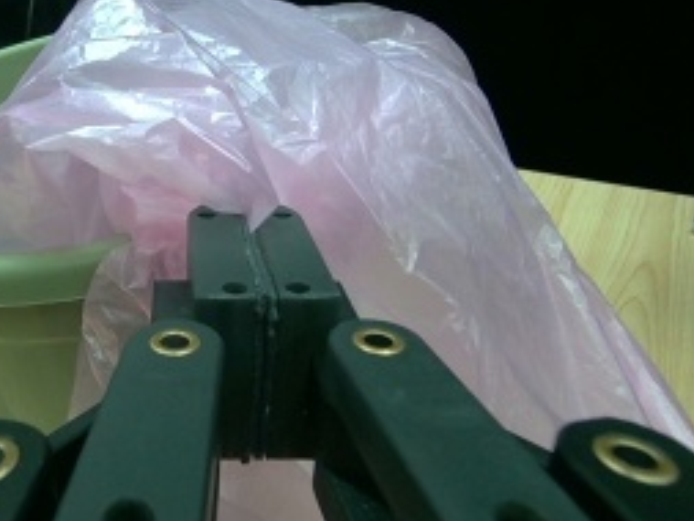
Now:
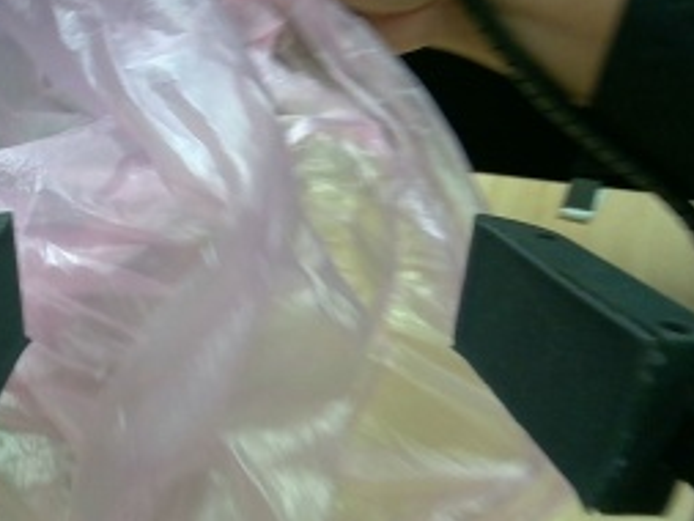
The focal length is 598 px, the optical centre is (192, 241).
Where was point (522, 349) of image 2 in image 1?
on the gripper
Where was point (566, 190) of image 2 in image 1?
out of view
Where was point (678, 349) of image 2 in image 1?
on the gripper
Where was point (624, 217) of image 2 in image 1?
out of view
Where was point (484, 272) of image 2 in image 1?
on the gripper
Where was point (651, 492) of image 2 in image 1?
on the gripper
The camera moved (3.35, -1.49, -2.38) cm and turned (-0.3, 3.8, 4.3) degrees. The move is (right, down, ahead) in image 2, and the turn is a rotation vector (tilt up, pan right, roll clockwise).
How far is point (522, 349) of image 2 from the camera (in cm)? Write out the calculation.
In image 1: it moves with the camera, so can't triangulate
Estimated depth: about 8.6 cm
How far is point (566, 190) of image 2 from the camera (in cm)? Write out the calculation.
In image 1: out of view, so can't triangulate
Estimated depth: about 47.0 cm
